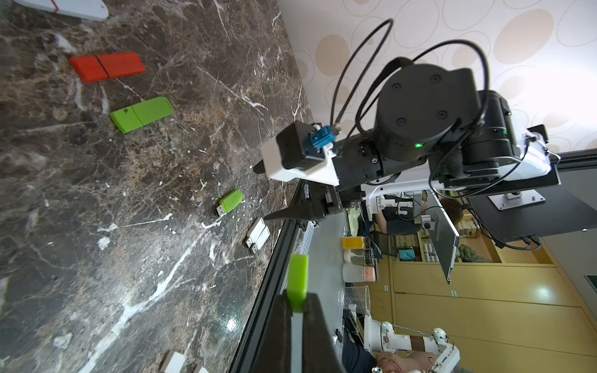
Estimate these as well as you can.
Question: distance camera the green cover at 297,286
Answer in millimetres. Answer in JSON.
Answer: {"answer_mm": 86}

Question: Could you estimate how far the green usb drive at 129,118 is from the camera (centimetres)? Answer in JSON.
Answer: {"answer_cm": 19.1}

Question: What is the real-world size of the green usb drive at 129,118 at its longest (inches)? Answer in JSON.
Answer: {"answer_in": 2.2}

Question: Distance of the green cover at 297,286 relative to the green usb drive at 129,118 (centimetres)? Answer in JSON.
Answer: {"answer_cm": 20.9}

